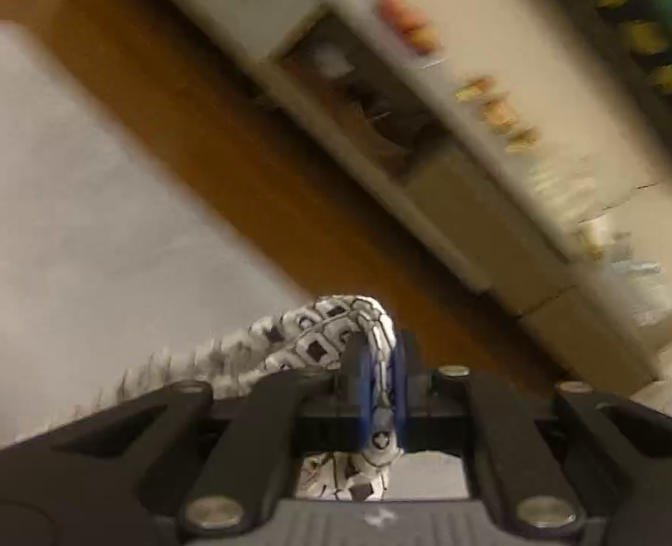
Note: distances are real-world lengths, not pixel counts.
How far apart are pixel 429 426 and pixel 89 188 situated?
1.241ft

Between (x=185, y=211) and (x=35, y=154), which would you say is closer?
(x=35, y=154)

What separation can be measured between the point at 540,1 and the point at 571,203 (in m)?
0.682

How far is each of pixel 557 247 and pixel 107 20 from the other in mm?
1454

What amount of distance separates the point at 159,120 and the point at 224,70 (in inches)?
16.99

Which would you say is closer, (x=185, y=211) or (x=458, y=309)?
(x=185, y=211)

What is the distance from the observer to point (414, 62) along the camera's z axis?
1454 mm

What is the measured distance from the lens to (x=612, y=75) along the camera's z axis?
4.953 ft

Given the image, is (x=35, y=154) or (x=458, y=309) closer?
(x=35, y=154)

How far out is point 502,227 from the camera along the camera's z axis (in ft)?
5.178

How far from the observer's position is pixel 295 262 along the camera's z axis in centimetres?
136.5

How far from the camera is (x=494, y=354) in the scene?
1764 millimetres

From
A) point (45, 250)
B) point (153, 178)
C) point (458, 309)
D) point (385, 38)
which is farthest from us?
point (458, 309)

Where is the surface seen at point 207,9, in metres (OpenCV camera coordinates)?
(-0.357, -0.695, 1.355)

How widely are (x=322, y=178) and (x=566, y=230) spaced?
775 millimetres

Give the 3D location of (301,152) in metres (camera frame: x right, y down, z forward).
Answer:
(-0.106, -0.363, 1.677)

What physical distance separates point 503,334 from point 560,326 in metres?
0.217

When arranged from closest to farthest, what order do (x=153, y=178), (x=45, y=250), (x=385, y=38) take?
(x=45, y=250), (x=153, y=178), (x=385, y=38)

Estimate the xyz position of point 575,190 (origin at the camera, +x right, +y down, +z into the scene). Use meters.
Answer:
(0.798, -0.270, 1.741)

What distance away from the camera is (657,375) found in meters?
1.783

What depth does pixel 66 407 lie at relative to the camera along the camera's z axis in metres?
0.298

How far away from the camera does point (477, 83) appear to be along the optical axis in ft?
5.477

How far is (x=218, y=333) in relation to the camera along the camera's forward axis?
422 mm
